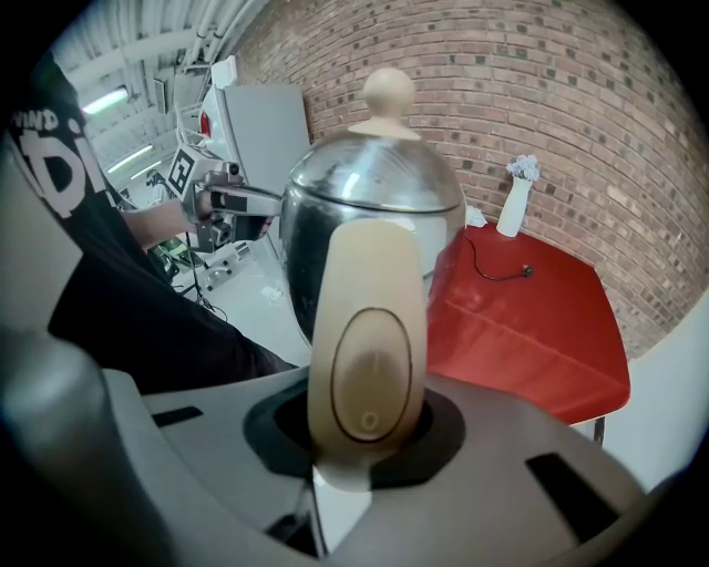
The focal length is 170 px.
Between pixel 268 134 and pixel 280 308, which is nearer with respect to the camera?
pixel 268 134

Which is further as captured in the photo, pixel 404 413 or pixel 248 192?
pixel 248 192

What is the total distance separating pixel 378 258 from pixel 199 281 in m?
2.65

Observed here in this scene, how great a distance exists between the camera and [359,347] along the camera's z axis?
6.3 cm

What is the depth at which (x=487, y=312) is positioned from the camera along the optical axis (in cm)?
32.4

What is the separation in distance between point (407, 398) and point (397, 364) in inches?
0.62

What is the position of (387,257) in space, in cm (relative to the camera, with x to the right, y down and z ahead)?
(1.4, -1.0, 7.1)

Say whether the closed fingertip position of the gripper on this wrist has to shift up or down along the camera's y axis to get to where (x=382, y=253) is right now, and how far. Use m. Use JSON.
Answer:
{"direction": "up", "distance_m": 0.065}

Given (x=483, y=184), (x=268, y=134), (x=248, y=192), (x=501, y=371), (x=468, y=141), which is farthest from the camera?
(x=268, y=134)

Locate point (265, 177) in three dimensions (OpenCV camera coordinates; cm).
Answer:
(-54.4, -61.5, 84.5)

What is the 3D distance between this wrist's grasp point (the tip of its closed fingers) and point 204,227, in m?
0.27

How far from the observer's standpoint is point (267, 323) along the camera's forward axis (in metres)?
1.27

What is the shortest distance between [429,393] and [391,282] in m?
0.05

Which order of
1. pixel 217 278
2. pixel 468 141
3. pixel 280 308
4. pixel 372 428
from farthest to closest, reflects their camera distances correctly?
pixel 217 278 → pixel 280 308 → pixel 468 141 → pixel 372 428

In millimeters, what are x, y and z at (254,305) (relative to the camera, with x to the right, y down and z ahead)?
(-958, 241, 1431)

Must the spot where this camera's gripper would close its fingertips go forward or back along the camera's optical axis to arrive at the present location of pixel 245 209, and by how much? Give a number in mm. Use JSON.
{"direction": "forward", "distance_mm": 78}

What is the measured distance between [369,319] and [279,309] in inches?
58.26

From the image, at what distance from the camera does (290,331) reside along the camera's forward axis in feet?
3.96

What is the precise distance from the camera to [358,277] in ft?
0.23

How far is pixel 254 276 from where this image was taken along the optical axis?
1.74 metres

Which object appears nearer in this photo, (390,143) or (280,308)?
(390,143)

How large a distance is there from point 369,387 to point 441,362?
0.30 metres

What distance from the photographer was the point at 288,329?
4.014 feet

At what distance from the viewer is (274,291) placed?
1517 mm

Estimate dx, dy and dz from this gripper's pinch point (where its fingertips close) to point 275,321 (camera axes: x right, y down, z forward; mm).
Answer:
(-657, 295, 1176)

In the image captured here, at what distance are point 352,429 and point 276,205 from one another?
0.761 feet

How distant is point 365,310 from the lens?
0.07 meters
